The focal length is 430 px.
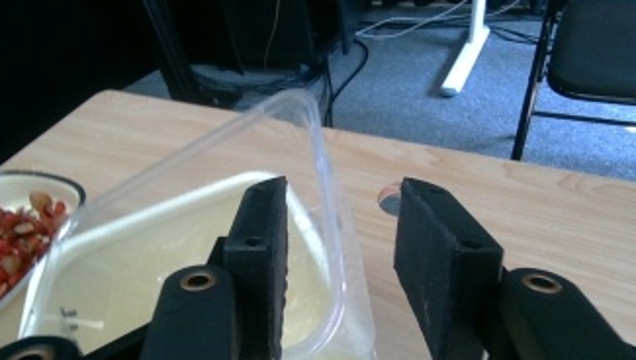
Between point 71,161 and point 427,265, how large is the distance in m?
0.61

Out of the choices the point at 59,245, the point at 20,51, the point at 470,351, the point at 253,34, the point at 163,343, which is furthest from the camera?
the point at 253,34

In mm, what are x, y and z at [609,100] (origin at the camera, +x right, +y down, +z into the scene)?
(542, -147, 814)

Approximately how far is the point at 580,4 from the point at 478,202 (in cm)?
83.5

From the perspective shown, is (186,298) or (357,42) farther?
(357,42)

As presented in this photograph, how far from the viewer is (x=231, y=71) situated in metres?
1.83

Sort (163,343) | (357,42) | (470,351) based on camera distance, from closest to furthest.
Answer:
(163,343), (470,351), (357,42)

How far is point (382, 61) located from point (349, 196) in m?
1.49

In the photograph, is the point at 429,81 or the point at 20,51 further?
the point at 429,81

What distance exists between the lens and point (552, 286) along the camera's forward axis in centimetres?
6.9

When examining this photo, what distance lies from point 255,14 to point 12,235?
1.43 m

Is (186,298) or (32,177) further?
(32,177)

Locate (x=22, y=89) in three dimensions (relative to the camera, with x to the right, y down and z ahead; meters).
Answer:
(-0.916, -0.283, 1.284)

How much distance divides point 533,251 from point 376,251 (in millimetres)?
131

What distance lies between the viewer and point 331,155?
1.622 ft

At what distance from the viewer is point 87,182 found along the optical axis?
53.1cm

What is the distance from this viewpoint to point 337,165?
0.48 m

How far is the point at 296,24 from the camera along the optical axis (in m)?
1.61

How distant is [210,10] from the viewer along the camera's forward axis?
158.3 cm

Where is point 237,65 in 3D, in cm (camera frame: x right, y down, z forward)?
(-33.1, -47.1, 175.6)

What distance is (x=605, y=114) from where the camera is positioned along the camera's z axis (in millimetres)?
1352

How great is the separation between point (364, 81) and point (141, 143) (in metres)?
1.28

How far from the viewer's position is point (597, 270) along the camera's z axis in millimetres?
340
